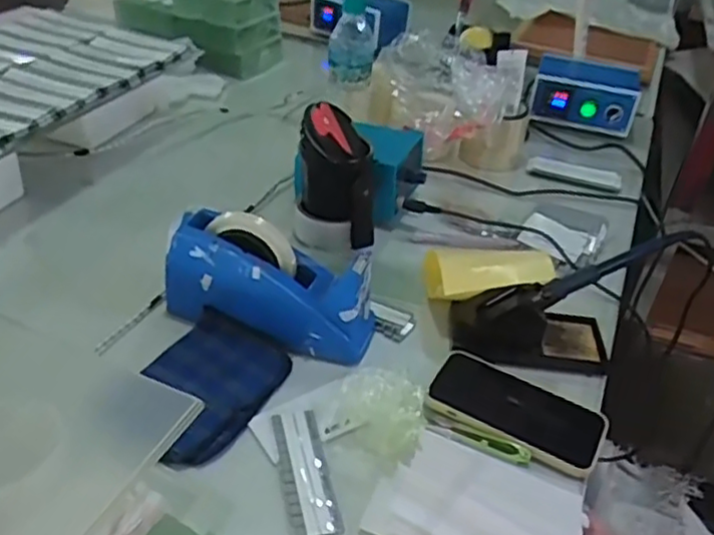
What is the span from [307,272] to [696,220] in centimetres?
103.9

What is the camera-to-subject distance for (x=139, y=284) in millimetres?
1000

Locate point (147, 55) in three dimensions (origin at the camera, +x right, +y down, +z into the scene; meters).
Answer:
(-0.287, -0.292, 0.956)

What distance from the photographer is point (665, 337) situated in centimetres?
134.6

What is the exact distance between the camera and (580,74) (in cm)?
122.2

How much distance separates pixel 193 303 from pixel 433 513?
32.8 cm

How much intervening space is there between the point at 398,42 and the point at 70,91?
0.438 meters

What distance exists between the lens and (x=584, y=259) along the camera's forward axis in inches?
35.56

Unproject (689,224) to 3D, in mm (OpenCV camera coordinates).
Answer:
(678, -87, 1419)

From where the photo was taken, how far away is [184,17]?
1.173m

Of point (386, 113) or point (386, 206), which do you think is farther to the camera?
point (386, 113)

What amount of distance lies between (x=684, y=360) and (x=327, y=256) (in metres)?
0.891

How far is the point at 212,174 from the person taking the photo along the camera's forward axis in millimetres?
943

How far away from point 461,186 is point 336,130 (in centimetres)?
30.4

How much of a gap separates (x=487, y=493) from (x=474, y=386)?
0.146 meters

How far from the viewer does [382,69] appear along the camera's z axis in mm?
959

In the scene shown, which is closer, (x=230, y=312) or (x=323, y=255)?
(x=230, y=312)

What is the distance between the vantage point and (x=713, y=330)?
1420mm

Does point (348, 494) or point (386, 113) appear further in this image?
point (386, 113)

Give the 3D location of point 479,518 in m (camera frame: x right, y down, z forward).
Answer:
(0.092, 0.189, 0.522)

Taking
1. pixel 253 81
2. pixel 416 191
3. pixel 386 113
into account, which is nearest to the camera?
pixel 416 191

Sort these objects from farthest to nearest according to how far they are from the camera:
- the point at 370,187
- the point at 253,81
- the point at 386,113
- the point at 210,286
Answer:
the point at 253,81
the point at 386,113
the point at 370,187
the point at 210,286

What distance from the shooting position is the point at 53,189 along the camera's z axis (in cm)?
94.5
